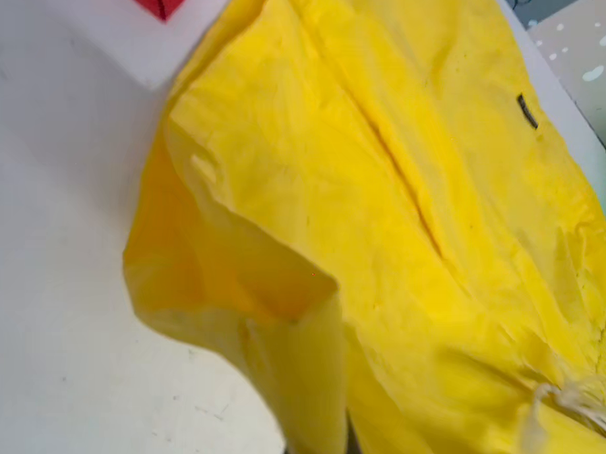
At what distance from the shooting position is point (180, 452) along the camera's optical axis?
0.720 feet

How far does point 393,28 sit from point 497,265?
201 millimetres

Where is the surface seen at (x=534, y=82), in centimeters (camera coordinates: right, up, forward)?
(28.2, 16.6, 51.4)

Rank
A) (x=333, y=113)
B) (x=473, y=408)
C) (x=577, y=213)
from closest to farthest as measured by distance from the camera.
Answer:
(x=333, y=113) < (x=473, y=408) < (x=577, y=213)

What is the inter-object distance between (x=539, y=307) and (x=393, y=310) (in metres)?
0.196

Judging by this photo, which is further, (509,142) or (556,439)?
(509,142)

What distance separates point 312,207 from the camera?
10.44 inches

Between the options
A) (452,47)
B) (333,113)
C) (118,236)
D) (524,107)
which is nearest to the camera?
(118,236)

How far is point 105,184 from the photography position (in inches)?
8.20

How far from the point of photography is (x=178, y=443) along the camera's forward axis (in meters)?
0.219

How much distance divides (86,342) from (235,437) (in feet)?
0.283

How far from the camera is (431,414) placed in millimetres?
299

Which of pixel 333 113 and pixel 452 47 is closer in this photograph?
pixel 333 113

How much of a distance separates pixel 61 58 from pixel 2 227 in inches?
2.94

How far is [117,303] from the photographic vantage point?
207mm

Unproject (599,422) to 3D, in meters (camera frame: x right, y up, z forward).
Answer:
(0.265, -0.159, 0.409)

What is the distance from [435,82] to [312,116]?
0.144 meters

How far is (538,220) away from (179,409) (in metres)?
0.381

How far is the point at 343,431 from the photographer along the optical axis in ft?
0.278

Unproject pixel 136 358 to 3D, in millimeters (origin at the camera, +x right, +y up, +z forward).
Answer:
(-74, -53, 211)

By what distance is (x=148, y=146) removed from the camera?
221mm

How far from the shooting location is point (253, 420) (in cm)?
24.4
